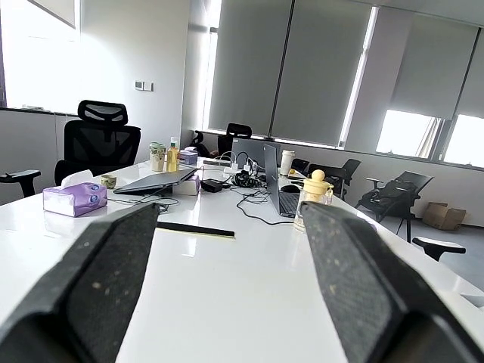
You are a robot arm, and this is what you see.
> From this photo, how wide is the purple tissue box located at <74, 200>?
Roughly 8.0 centimeters.
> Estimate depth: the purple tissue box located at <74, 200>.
It's about 57.1 centimeters away.
